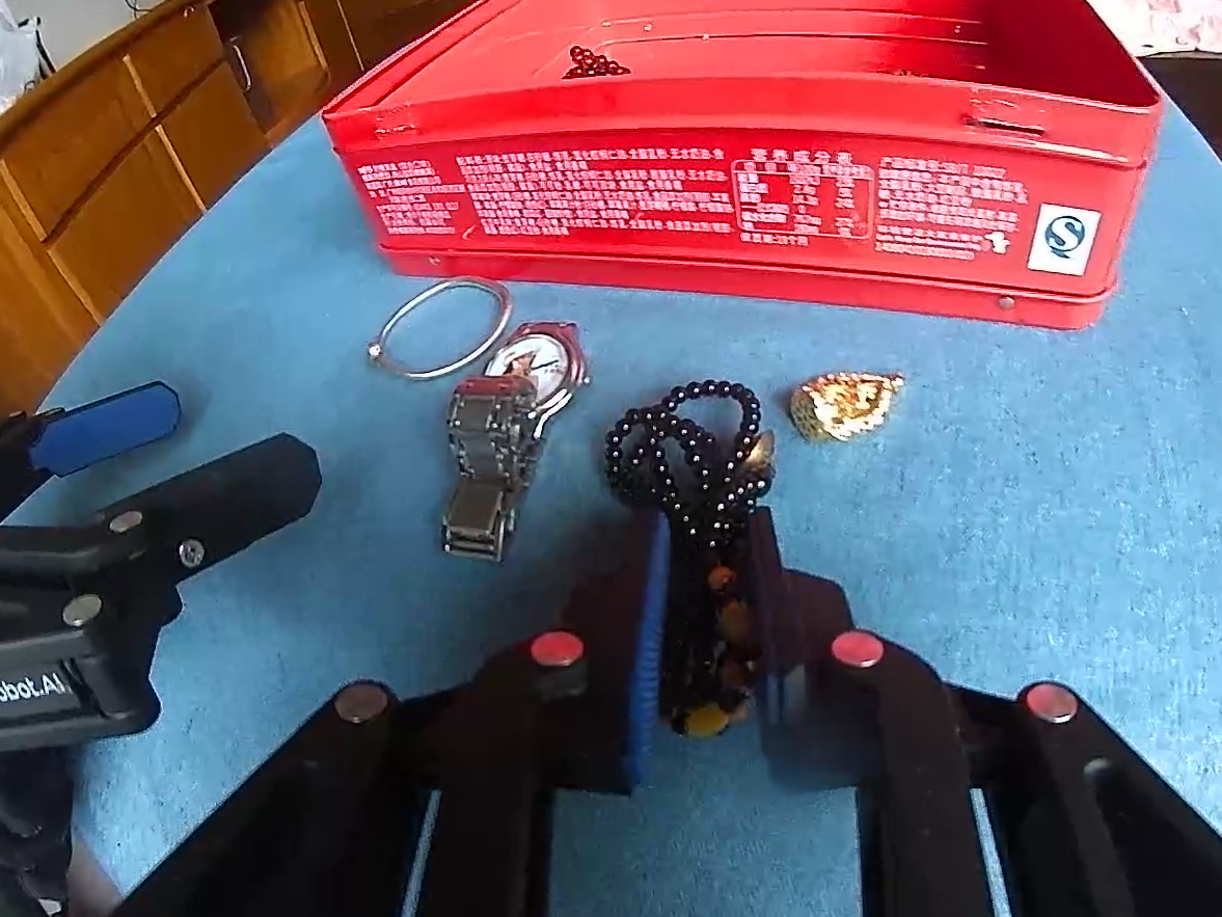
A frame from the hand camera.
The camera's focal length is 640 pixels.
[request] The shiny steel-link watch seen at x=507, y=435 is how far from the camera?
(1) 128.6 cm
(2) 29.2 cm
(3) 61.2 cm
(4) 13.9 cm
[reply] (4)
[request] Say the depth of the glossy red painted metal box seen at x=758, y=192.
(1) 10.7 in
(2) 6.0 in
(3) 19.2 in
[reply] (2)
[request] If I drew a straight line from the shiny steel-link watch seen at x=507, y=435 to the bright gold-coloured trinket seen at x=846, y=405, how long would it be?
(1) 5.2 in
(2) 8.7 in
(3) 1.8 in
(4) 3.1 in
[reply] (4)
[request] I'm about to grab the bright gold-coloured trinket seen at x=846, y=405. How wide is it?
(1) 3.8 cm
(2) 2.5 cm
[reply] (2)
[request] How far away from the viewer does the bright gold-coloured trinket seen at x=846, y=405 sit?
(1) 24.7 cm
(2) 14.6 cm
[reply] (2)
